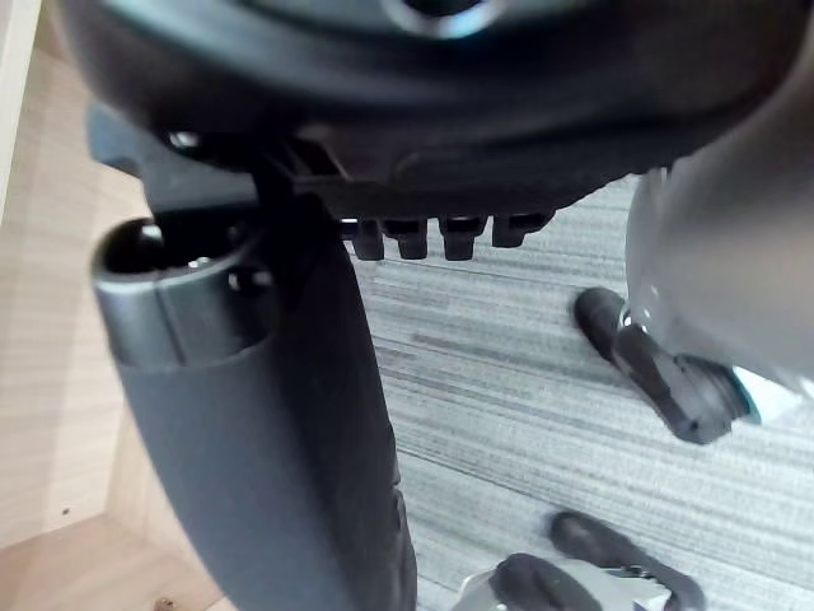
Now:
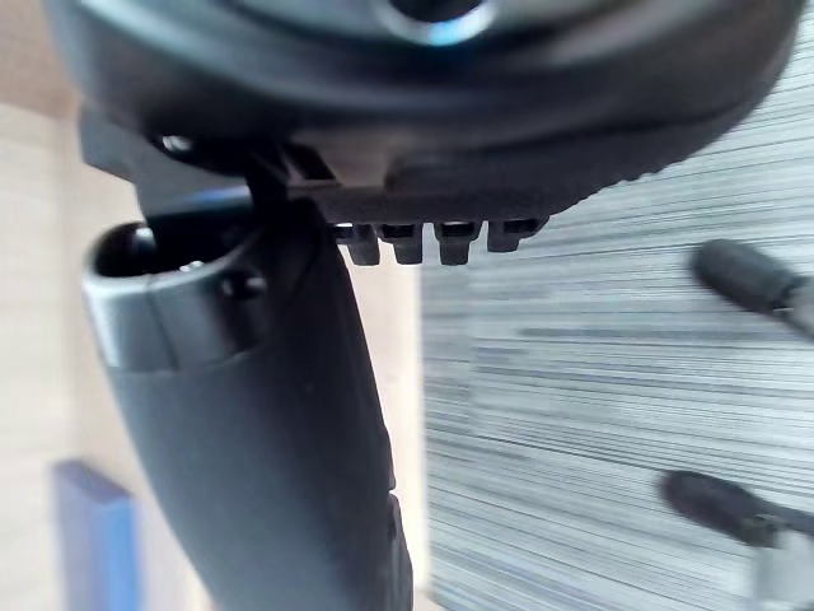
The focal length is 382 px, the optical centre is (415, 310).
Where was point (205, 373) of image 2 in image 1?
on the gripper
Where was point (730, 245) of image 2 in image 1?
[609, 295]
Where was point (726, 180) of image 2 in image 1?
[617, 236]
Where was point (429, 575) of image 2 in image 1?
hidden
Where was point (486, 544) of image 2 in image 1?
hidden
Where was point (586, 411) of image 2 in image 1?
[457, 424]
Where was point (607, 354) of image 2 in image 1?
[486, 373]
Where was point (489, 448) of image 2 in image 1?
hidden
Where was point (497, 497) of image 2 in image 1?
hidden
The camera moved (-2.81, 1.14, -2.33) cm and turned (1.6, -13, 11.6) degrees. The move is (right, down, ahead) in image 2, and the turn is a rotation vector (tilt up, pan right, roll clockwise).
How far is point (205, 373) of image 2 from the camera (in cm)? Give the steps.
In image 1: it moves with the camera, so can't triangulate
Estimated depth ~ 4.9 cm
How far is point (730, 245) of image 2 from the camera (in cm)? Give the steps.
In image 1: (609, 295)
Lens distortion: small
Corrected for the turn = (609, 295) rotated by (-1.6, 13, -11.6) degrees = (726, 250)
Parallax in y = 250 - 245 = 5 px, too small to triangulate
Estimated depth ~ 49.7 cm
